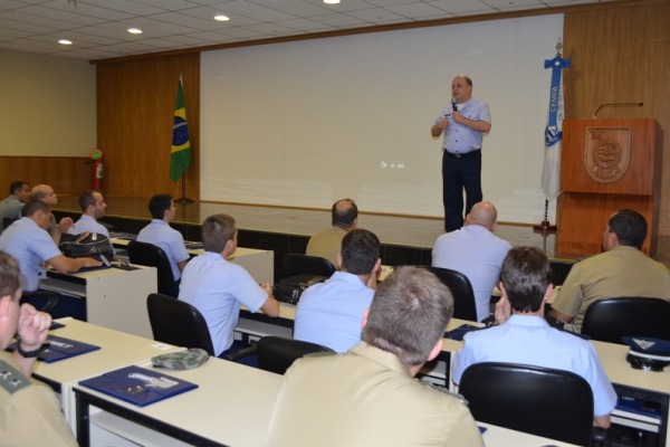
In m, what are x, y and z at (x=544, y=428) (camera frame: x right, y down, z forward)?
(0.66, 0.65, 2.05)

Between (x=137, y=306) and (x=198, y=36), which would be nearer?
(x=137, y=306)

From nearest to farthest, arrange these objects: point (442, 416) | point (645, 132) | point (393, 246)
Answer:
1. point (442, 416)
2. point (645, 132)
3. point (393, 246)

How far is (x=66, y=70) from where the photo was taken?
13359 millimetres

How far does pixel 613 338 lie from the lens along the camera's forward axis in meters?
3.12

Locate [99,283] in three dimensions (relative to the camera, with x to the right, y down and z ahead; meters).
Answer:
(-1.57, 0.40, 4.32)

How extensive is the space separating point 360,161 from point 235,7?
3.13 m

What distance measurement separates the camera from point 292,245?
7352mm

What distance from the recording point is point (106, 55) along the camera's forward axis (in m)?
12.9

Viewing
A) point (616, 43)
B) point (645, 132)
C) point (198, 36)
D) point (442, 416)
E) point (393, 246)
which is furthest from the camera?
point (198, 36)

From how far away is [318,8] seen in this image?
8516 millimetres

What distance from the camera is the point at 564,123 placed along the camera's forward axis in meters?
5.99

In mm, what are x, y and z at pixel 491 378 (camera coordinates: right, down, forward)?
(495, 488, 2045)

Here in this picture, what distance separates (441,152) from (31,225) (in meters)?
6.46

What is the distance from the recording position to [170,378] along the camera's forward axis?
220cm

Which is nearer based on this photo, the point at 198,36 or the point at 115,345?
the point at 115,345

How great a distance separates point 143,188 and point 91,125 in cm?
204

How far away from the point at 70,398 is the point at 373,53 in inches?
341

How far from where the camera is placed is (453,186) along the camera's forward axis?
21.7ft

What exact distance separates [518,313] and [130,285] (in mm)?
2999

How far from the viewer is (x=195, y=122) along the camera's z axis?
12336 mm

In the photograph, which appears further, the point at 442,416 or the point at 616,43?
the point at 616,43

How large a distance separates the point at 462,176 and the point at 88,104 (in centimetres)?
1002
